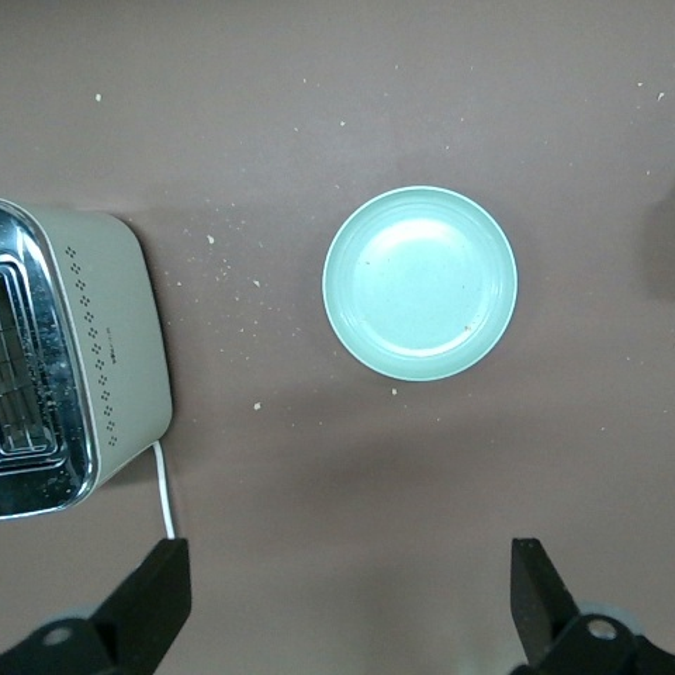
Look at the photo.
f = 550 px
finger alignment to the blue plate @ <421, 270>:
1.8 inches to the right and 4.0 inches up
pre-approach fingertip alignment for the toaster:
9.5 inches to the left and 0.5 inches up
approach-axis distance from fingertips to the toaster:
9.6 inches
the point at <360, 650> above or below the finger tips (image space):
below
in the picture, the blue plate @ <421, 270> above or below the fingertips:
above
